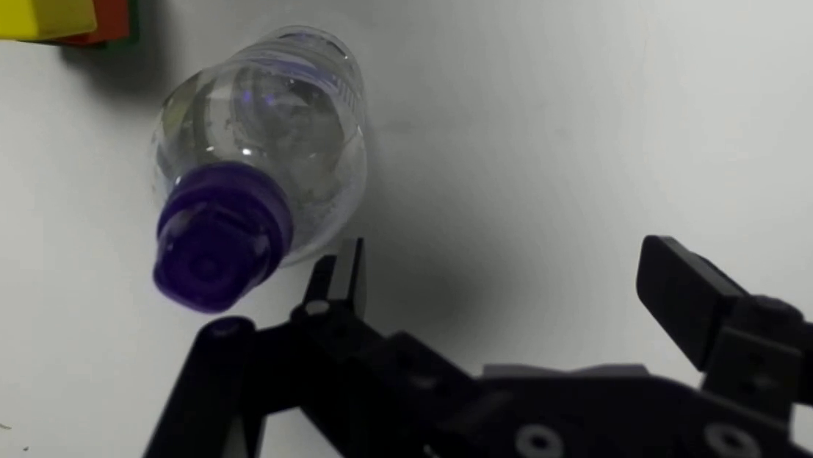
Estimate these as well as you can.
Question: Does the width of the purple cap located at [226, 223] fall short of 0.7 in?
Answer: nope

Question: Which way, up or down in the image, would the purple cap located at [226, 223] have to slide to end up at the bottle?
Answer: up

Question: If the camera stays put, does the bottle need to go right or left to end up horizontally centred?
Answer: right

